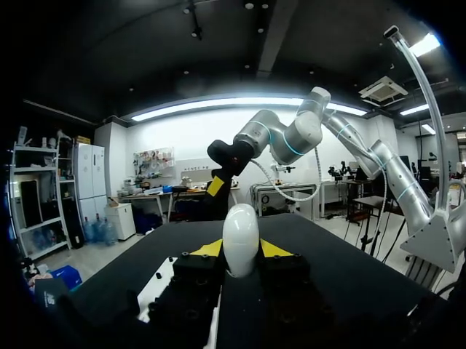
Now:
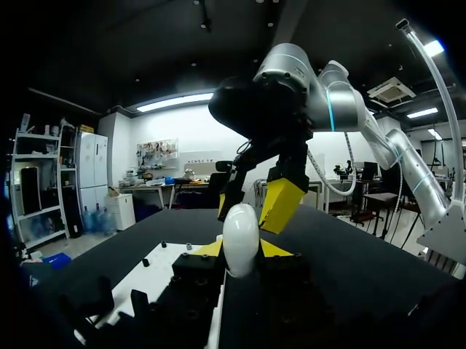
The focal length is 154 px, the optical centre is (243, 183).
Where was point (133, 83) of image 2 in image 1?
[127, 93]
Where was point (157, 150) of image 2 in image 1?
[154, 158]
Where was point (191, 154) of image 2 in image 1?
[187, 162]
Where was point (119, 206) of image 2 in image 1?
[119, 215]
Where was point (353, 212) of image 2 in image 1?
[349, 212]
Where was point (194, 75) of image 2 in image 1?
[186, 83]
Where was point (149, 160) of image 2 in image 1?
[146, 169]
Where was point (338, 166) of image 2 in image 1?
[332, 168]
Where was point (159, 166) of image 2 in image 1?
[156, 175]
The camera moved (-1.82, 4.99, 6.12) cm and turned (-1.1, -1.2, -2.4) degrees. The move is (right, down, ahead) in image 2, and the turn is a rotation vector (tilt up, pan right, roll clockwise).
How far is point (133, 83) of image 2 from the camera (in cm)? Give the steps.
In image 1: (127, 93)
Lens distortion: too large to triangulate
Estimated depth ≈ 233.4 cm
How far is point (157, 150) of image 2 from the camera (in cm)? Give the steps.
In image 1: (154, 158)
Lens distortion: too large to triangulate
Estimated depth ≈ 303.0 cm
